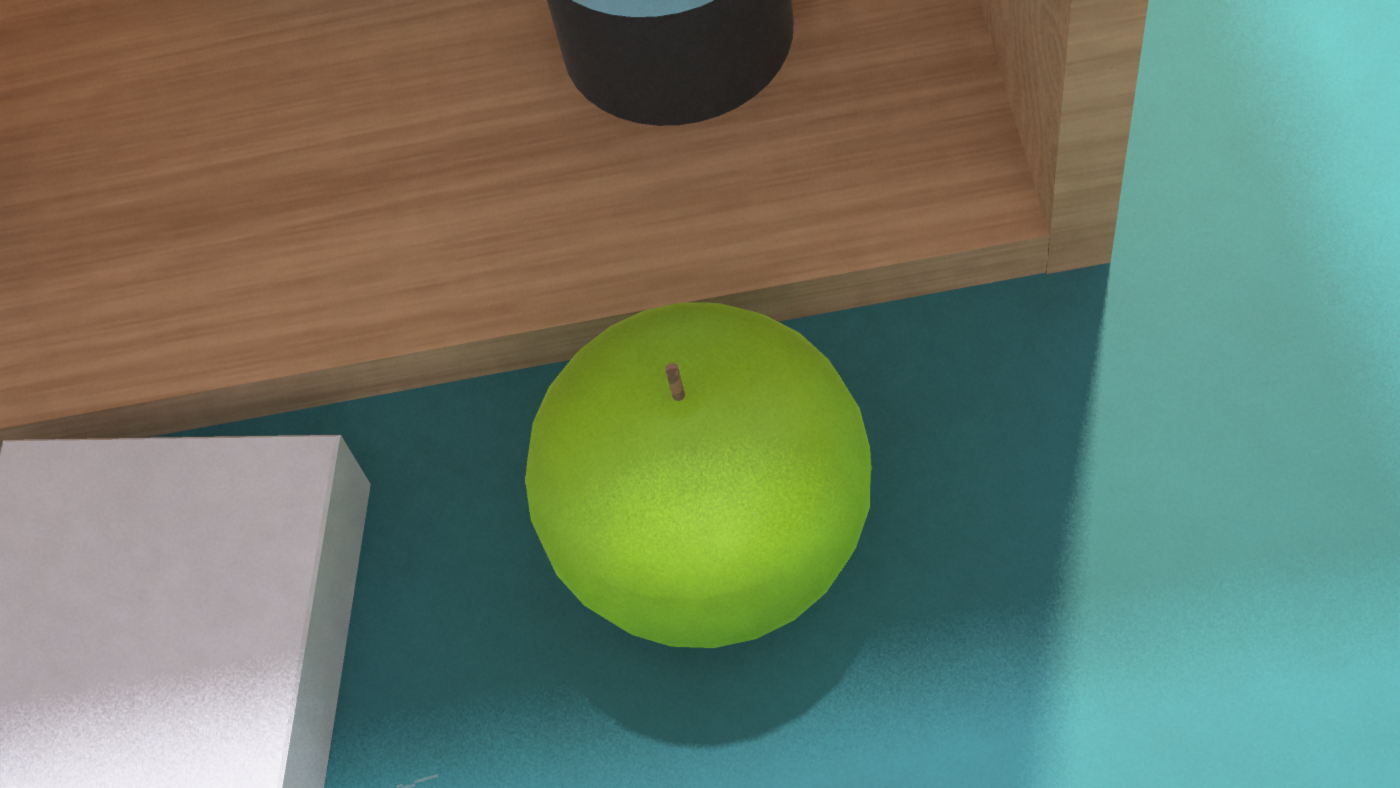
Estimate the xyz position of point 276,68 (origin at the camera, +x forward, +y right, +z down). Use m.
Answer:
(0.468, -0.111, -0.085)

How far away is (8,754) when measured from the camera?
368 mm

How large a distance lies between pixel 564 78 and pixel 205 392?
0.120 m

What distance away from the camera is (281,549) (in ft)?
1.261

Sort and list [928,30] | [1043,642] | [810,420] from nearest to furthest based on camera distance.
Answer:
[810,420], [1043,642], [928,30]

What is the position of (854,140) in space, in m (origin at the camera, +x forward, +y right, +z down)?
(0.434, 0.038, -0.062)

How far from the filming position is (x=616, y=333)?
362mm

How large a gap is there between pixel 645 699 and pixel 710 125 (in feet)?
0.474

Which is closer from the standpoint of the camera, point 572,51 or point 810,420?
point 810,420

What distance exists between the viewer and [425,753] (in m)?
0.385

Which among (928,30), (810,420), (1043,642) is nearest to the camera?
(810,420)

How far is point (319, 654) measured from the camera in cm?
38.2

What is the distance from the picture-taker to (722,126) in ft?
1.447

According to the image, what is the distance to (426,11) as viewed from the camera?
472 millimetres

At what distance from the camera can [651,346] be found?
13.91 inches

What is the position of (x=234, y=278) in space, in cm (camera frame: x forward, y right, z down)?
(43.5, -11.4, -2.8)

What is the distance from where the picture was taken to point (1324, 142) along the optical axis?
1.432 feet

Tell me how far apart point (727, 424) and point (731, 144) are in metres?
0.117

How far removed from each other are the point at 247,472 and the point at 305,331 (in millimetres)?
44

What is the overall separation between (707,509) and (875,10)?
171 millimetres

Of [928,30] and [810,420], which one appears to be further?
[928,30]

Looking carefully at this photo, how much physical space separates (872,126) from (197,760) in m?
0.214

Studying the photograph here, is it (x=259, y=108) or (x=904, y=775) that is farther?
(x=259, y=108)
